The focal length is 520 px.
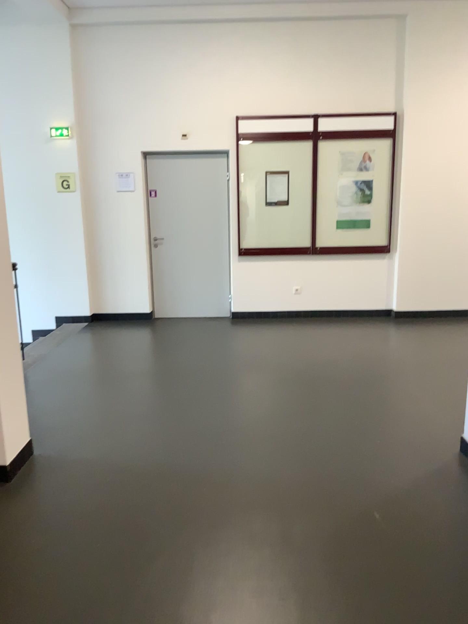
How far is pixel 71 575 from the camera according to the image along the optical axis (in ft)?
6.75

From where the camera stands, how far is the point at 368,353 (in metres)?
4.89

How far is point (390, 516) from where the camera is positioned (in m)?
2.40

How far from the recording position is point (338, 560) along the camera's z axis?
211cm

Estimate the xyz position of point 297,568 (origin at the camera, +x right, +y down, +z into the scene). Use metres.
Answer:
(0.25, 1.03, 2.07)

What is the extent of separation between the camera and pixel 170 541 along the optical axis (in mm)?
2250

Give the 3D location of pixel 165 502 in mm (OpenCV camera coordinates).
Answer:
(-338, 937, 2543)

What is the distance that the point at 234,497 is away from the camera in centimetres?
257

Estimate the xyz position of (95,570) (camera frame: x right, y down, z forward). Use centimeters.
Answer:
(-56, 104, 208)

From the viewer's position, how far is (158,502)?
8.34 feet

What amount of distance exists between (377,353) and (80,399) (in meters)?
2.70

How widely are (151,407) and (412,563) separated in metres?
2.10

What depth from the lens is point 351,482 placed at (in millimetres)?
2695

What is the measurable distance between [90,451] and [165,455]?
46 centimetres

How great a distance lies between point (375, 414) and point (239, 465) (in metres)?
1.16

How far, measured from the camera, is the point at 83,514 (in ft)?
8.05
